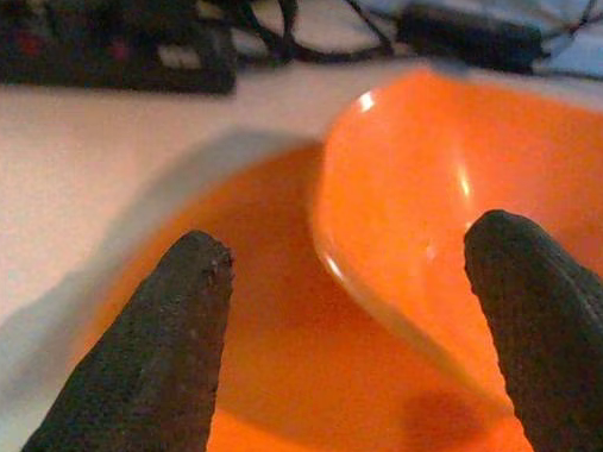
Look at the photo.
How far would I have to move to get from the spot at (x=412, y=429) to the spot at (x=27, y=265) in a straight line? I need it in centimeters. Leave out the unit. Answer: 16.4
Which object, the spot at (x=228, y=80) or the spot at (x=576, y=43), has more distance to the camera? Answer: spot at (x=576, y=43)
Which is further into the scene, the spot at (x=363, y=142) or the spot at (x=412, y=429)? Answer: spot at (x=363, y=142)
How far is the spot at (x=363, y=142) to the spot at (x=540, y=261)? I need it in centimeters. Leave out the unit. Answer: 12.5
camera to the spot at (x=540, y=261) distance pls
I need it in centimeters. Leave out the unit. Answer: 7.8
Check whether the distance from the camera to the spot at (x=105, y=17) is below 20 cm. Answer: No
